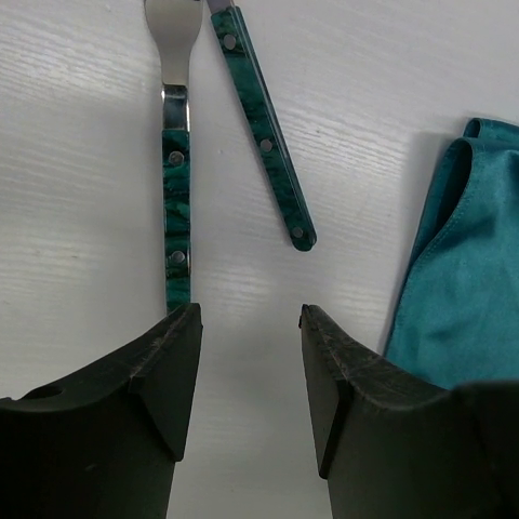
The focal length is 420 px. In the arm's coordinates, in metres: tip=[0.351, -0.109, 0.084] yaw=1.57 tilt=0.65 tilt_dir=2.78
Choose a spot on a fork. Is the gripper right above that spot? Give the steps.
Fork: pixel (175, 184)
Going straight down, the gripper lands at: (218, 258)
Offset right in the image ≈ -0.020 m
Offset up in the image ≈ 0.039 m
Image right, in the arm's axes = (cos(yaw), sin(yaw)) = (cos(1.57), sin(1.57)) = (0.001, 1.000)
Image up, in the arm's axes = (-sin(yaw), cos(yaw)) = (-1.000, 0.001)
Move = offset right · image right + offset up · image up = -0.020 · (0.001, 1.000) + 0.039 · (-1.000, 0.001) = (-0.039, -0.020) m
Goal = tip + move = (0.351, -0.109) + (-0.039, -0.020) = (0.312, -0.129) m
Distance to move = √((-0.039)² + (-0.020)²) = 0.044 m
Lined up (within 0.02 m)? 0.044 ≥ 0.02, so no
